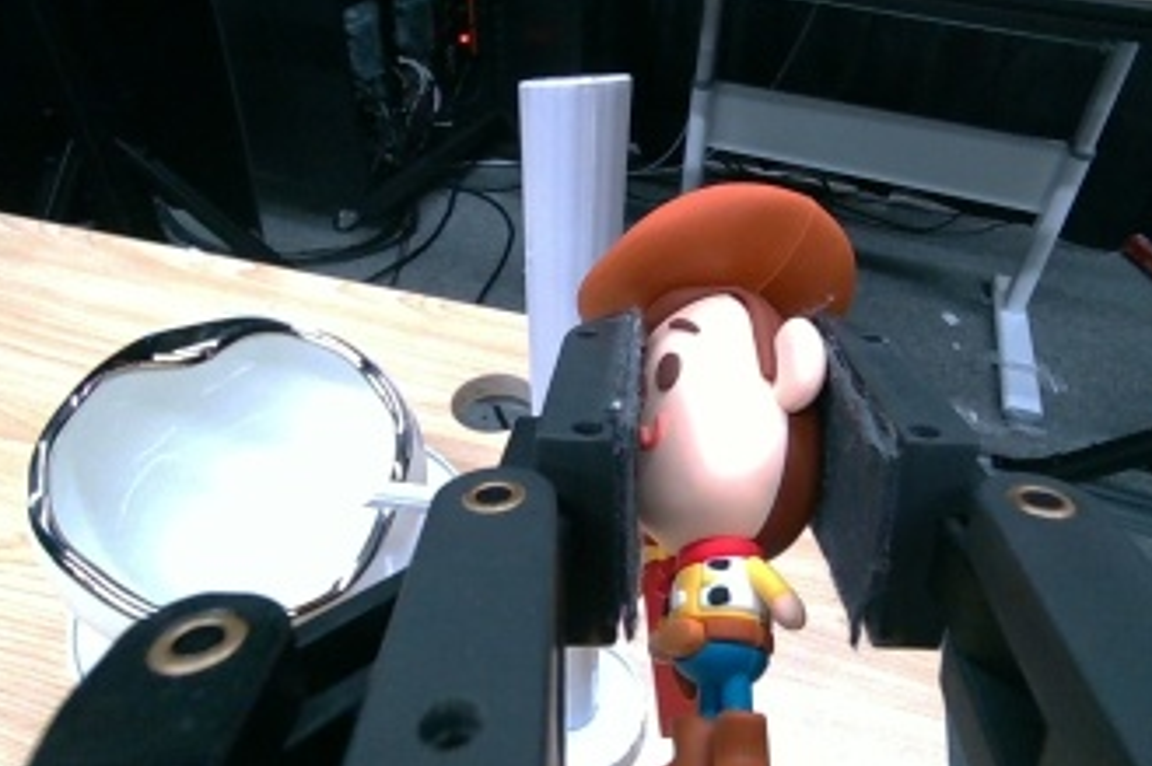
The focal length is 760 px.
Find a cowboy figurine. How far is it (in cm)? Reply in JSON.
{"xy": [730, 264], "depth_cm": 10.3}
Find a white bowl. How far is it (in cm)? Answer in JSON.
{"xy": [225, 442], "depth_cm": 33.3}
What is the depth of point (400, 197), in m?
1.750
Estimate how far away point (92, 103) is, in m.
1.334
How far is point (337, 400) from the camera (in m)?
0.326
